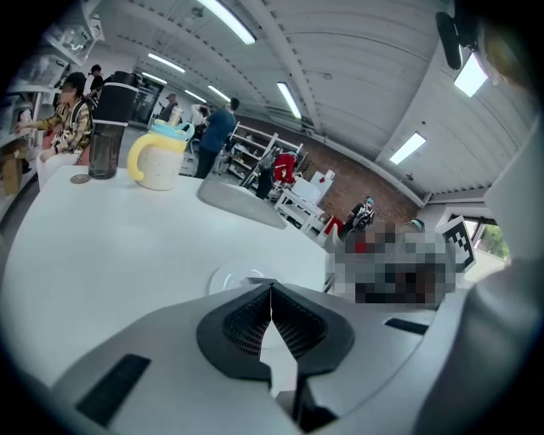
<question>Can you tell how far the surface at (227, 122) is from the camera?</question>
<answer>5.9 ft</answer>
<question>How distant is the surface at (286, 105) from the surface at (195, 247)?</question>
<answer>14.5 ft</answer>
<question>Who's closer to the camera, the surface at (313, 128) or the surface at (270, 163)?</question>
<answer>the surface at (270, 163)</answer>
